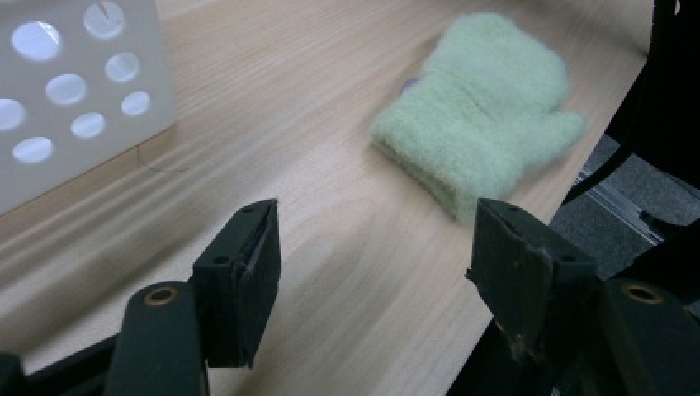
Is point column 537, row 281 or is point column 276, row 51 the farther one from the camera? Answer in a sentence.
I think point column 276, row 51.
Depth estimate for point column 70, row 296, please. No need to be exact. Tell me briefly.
Estimated at 10 centimeters.
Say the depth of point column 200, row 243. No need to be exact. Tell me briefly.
Estimated at 12 centimeters.
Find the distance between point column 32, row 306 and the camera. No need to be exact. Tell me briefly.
Around 10 centimeters.
